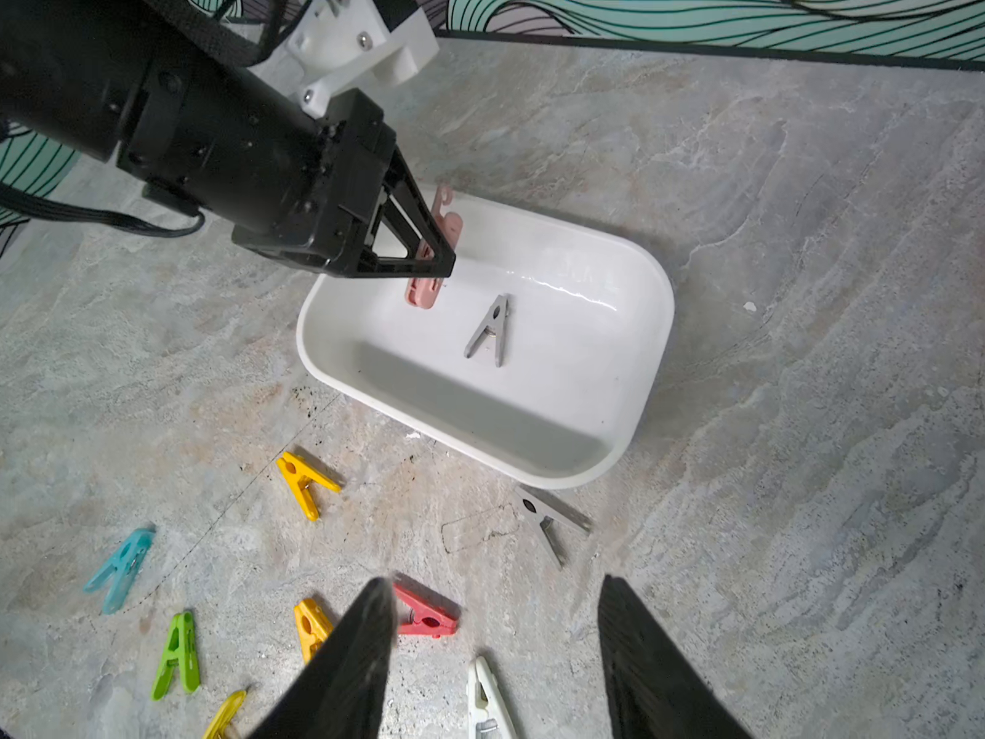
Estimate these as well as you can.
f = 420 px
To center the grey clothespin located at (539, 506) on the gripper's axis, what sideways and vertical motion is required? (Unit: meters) Right: 0.035 m / down: 0.120 m.
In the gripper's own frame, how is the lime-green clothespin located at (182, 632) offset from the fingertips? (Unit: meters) Left: 0.214 m / down: 0.198 m / forward: 0.117 m.
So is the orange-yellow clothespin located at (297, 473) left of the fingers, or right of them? Left.
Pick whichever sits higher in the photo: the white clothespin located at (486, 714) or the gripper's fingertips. The gripper's fingertips.
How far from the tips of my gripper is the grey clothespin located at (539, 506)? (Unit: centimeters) 19.7 cm.
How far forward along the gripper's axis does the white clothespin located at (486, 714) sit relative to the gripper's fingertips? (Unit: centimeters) 7.5 cm.
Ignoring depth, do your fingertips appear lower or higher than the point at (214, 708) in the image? Higher.
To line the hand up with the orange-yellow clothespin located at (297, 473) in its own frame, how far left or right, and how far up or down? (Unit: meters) Left: 0.145 m / down: 0.121 m.
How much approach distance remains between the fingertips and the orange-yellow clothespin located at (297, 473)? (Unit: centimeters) 18.4 cm.
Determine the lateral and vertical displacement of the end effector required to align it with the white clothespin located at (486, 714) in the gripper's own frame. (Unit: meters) Left: 0.001 m / down: 0.203 m.
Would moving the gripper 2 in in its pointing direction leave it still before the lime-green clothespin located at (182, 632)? Yes.
